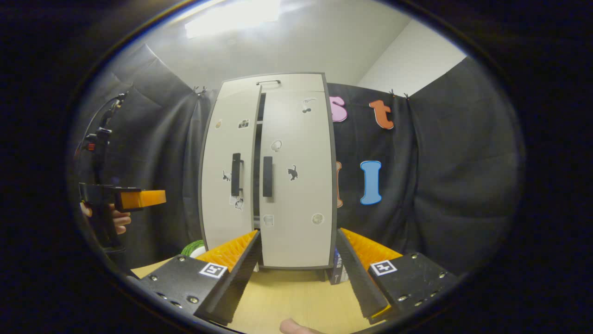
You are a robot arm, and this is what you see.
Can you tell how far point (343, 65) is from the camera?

~1558 mm

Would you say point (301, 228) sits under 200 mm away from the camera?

no

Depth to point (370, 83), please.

~1542 mm

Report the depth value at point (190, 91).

~771 mm

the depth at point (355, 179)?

~866 mm

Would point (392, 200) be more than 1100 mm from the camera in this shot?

no

